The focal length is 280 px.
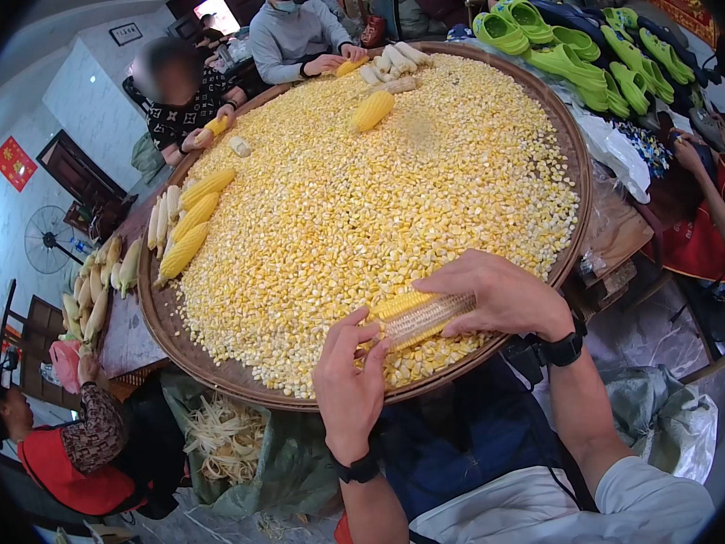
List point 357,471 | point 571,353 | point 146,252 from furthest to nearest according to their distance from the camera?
point 146,252, point 357,471, point 571,353

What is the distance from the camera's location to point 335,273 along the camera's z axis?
46.1cm

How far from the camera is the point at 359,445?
0.262m

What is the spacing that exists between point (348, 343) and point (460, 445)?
0.368m

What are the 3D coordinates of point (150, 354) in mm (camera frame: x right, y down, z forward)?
(-572, 225, 566)

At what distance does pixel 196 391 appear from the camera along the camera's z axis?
0.716 m

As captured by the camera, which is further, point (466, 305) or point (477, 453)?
point (477, 453)

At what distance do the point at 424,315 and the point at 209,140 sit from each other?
3.160 ft

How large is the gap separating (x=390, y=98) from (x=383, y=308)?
539mm

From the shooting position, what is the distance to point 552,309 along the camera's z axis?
236 mm

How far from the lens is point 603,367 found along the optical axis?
673 mm

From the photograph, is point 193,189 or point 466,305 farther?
point 193,189

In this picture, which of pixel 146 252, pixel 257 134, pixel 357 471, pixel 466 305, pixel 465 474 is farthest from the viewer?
pixel 257 134

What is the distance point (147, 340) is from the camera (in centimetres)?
60.7

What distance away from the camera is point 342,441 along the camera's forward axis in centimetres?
26.5

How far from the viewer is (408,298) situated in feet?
1.109

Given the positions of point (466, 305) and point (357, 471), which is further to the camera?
point (466, 305)

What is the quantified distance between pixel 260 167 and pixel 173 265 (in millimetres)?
343

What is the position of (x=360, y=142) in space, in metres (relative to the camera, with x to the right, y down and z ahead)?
(-0.005, -0.293, 0.583)

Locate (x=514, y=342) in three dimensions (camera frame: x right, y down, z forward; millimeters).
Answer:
(172, 81, 276)

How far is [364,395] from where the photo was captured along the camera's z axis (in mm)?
275

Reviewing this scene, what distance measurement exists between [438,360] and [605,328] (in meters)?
0.881

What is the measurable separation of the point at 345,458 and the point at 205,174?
2.986ft
